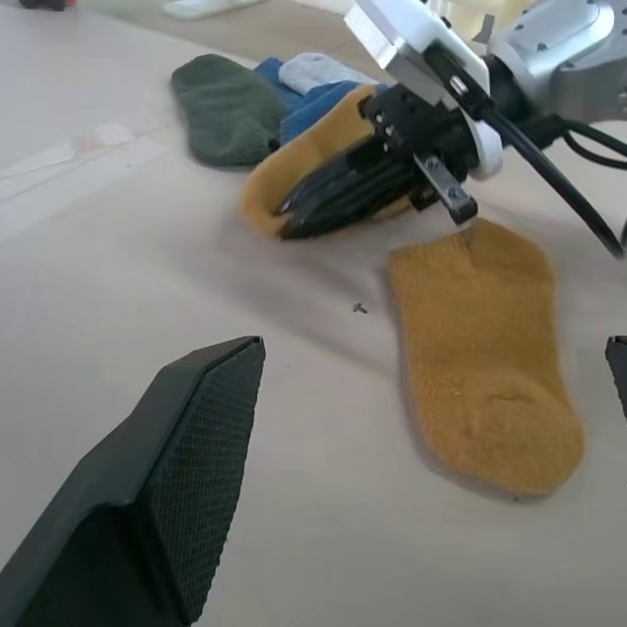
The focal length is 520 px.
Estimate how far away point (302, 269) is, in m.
0.27
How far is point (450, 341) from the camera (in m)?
0.24
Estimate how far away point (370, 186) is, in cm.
27.8
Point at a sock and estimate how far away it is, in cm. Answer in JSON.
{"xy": [473, 290], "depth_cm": 26.5}
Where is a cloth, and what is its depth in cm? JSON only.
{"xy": [342, 127], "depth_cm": 29.9}
